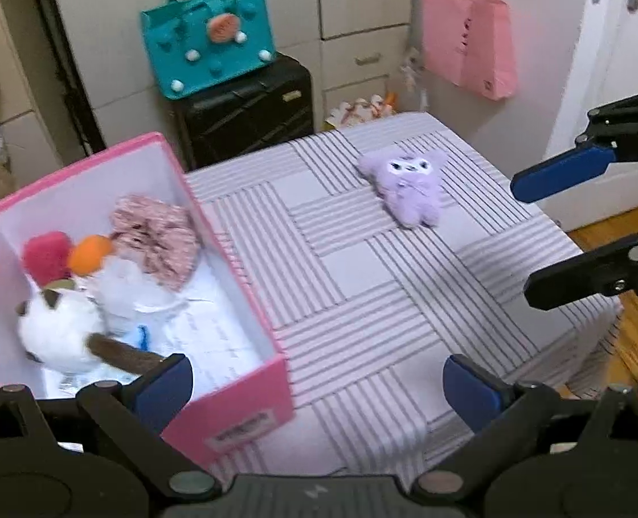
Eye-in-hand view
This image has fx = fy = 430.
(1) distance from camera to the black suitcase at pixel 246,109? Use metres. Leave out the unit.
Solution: 0.939
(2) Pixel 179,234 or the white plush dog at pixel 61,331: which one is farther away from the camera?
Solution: pixel 179,234
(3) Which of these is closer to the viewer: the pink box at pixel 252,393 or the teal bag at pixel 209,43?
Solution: pink box
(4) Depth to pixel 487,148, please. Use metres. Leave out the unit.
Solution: 1.156
